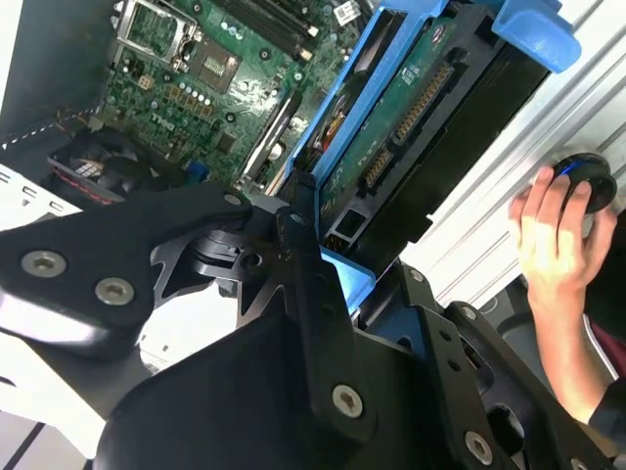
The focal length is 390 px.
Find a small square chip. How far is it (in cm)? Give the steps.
Position in the image: (213, 64)
Edge pixels: (196, 53), (232, 77)
Span in pixels = √((232 − 196)² + (77 − 53)²) = 43 px
True span ≈ 4.1 cm
Depth = focal length × true span ÷ span in pixels = 390 × 4.1 ÷ 43 = 37.2 cm
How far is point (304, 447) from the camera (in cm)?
6.1
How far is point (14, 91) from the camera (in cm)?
28.6
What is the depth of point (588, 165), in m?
0.390
